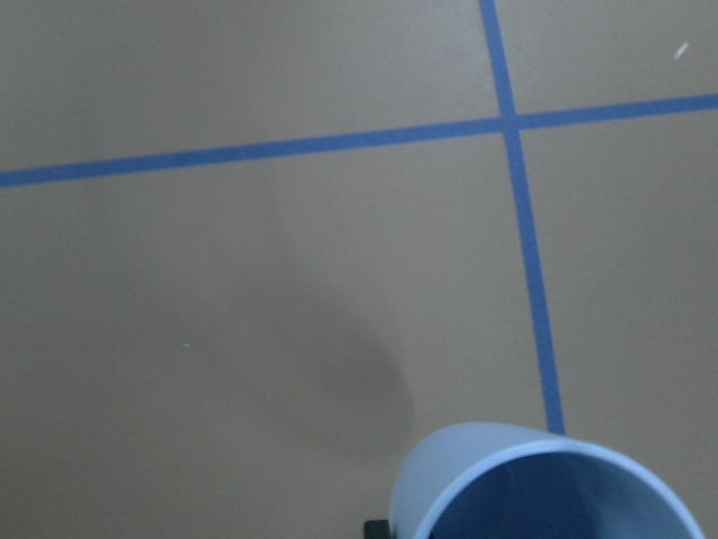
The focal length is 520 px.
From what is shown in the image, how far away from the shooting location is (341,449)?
0.298 metres

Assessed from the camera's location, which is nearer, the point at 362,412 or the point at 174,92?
the point at 362,412

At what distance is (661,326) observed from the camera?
31.1 centimetres

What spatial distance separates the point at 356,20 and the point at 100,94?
6.54 inches

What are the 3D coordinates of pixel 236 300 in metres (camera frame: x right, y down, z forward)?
(-0.073, 0.016, 0.308)

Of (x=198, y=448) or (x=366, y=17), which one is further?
(x=366, y=17)

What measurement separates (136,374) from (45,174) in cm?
13.4

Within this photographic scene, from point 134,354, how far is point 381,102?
21.2cm

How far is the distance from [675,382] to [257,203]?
270mm

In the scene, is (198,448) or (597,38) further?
(597,38)

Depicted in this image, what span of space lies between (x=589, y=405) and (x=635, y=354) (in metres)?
0.042

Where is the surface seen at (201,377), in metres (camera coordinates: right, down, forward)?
(-0.092, 0.061, 0.302)

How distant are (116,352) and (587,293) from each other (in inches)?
11.02

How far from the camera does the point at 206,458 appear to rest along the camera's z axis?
0.297m

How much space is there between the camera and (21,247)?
31.0cm

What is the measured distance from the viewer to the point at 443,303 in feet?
1.017

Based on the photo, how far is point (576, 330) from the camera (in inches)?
12.18

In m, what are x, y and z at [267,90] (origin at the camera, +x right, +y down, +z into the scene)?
(-0.057, -0.113, 0.325)

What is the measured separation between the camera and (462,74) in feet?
1.076

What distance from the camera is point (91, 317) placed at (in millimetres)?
305

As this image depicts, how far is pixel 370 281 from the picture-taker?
311 millimetres
